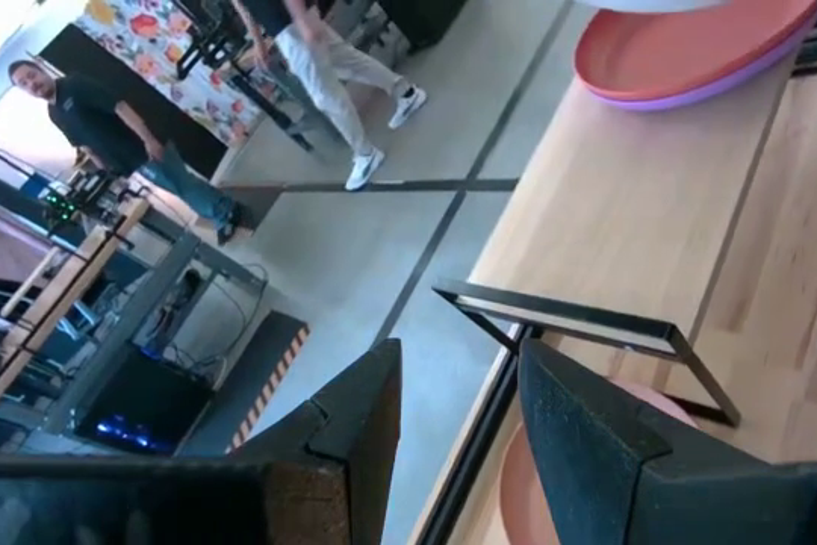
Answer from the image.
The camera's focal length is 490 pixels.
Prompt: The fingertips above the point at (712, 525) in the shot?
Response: yes

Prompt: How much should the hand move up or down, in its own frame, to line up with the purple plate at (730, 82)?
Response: up: 6.8 centimeters

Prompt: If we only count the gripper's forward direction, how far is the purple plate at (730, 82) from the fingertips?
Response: around 29.8 centimeters

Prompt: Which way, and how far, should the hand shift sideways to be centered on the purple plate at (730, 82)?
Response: right: 22.1 centimeters

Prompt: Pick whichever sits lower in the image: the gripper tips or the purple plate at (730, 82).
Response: the gripper tips

